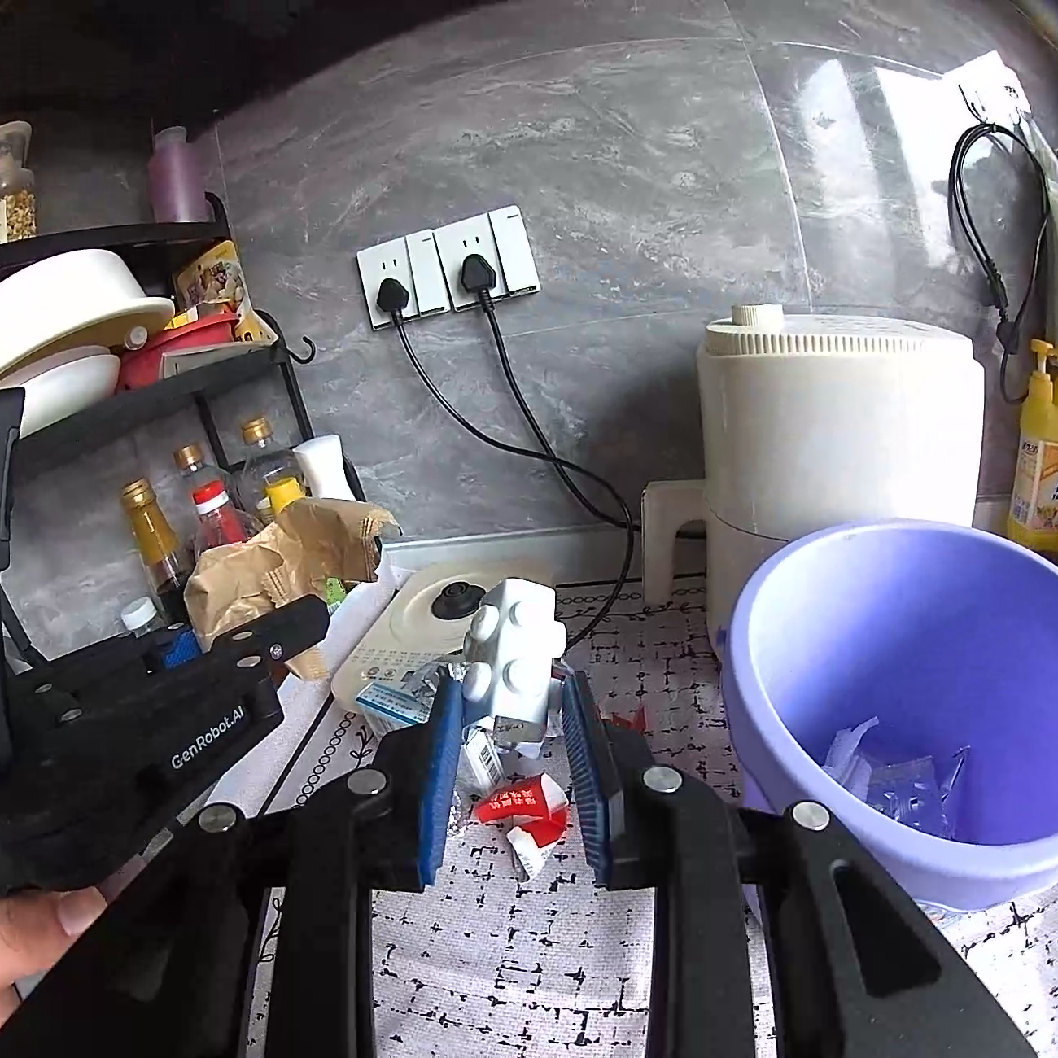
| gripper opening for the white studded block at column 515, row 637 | 2.4 centimeters |
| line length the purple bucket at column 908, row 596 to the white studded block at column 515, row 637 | 22.3 centimeters |
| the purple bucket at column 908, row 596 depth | 20.2 centimeters |
